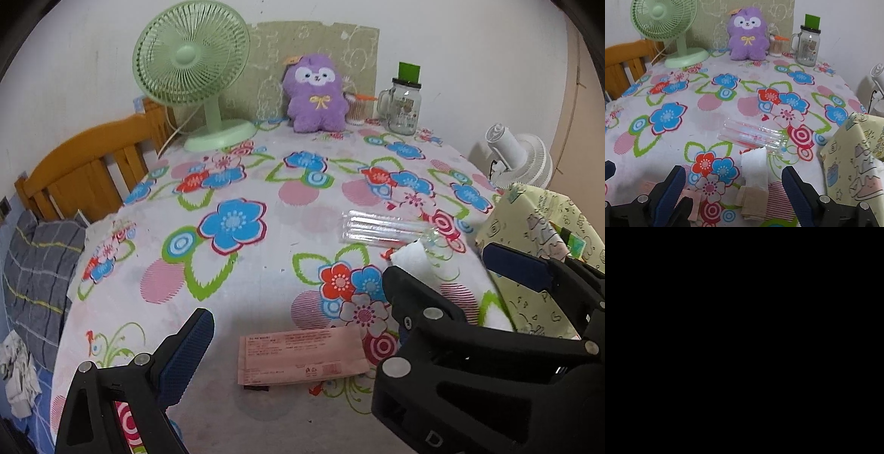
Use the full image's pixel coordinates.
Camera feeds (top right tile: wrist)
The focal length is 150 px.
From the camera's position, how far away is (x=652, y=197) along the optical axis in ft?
0.211

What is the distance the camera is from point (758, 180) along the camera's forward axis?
6.84 inches

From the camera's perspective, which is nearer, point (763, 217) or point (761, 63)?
point (763, 217)

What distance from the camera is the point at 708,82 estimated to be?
0.373 m

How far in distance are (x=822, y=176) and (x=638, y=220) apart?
0.224 metres

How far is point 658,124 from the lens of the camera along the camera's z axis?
259 millimetres

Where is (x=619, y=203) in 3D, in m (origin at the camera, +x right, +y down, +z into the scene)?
(-0.183, 0.128, 0.134)

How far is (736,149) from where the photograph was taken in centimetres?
22.4

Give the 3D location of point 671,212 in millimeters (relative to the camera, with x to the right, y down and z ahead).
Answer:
(-45, 60, 70)

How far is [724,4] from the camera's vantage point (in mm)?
475

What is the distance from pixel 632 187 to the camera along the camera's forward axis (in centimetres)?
15.9

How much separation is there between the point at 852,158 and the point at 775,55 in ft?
1.604

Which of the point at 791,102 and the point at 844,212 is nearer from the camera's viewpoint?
the point at 844,212

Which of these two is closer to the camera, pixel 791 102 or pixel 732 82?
pixel 791 102

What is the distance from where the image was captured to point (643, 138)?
0.233 meters

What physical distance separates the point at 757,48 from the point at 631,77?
0.703m

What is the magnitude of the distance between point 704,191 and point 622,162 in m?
0.163
